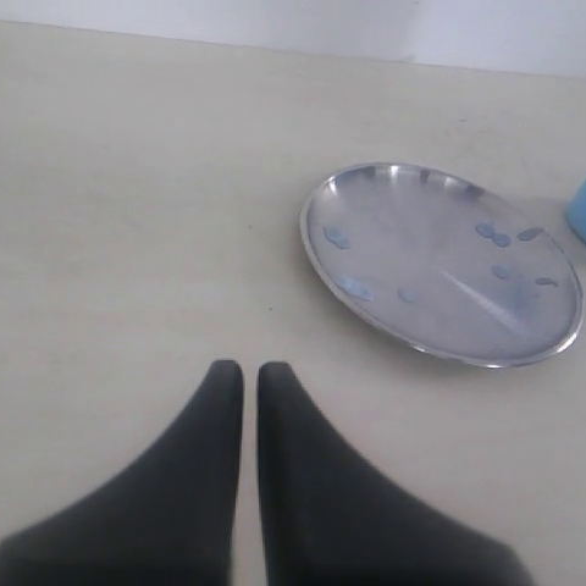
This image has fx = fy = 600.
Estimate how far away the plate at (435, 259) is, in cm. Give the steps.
Real size ~ 20.5 cm
Edges: (308, 198), (578, 332)
Apparent size = sqrt((578 - 308)**2 + (332 - 198)**2) = 301 px
Depth = focal length * real size / apparent size = 600 * 20.5 / 301 = 40.9 cm
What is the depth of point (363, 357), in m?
0.366
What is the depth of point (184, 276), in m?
0.389
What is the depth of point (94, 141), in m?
0.482
